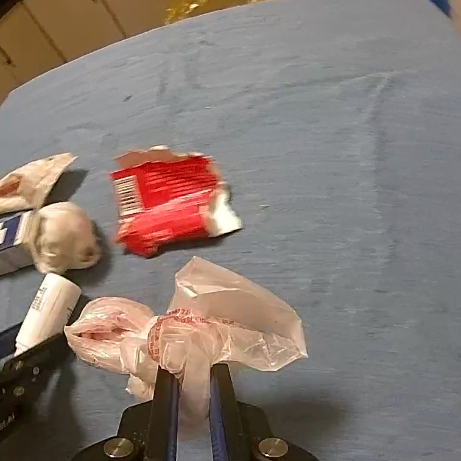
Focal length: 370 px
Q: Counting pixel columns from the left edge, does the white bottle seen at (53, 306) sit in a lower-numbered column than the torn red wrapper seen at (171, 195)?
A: yes
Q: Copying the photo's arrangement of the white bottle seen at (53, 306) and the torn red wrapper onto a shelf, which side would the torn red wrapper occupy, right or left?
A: right
